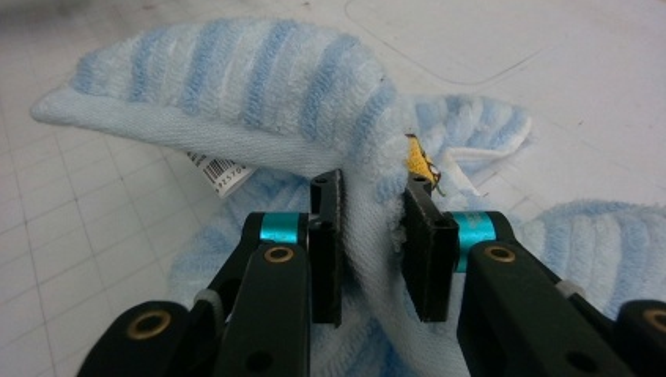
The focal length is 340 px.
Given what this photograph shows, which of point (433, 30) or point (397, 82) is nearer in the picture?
point (397, 82)

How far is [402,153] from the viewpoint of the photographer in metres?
0.109

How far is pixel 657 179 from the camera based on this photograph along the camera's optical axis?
0.591ft

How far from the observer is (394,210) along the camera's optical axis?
9.6 centimetres

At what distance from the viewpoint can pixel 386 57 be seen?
0.246 metres

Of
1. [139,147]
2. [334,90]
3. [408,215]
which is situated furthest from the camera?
[139,147]

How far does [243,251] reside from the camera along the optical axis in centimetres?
7.6

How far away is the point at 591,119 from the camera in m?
0.207

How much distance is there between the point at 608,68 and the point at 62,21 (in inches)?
16.66

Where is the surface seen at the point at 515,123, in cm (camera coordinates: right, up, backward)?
(10.3, 3.7, -19.3)

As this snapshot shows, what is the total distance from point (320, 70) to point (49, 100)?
10.6 centimetres

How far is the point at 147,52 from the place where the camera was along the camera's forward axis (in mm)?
126

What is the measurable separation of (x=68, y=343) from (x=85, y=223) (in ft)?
0.189

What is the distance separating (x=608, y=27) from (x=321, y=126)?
283mm

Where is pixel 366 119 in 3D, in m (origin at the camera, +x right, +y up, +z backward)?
(0.011, 0.023, -0.114)

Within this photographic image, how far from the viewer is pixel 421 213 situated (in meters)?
0.083

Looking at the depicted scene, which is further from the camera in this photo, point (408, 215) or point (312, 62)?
point (312, 62)

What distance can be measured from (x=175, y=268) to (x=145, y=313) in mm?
100

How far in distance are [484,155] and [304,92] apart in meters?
0.112

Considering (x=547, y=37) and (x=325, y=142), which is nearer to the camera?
(x=325, y=142)

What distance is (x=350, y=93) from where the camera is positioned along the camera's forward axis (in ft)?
0.378

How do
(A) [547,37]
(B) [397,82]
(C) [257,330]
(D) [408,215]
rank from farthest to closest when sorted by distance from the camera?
(A) [547,37], (B) [397,82], (D) [408,215], (C) [257,330]

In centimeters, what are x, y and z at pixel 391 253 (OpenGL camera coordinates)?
(1.6, -1.8, -9.6)
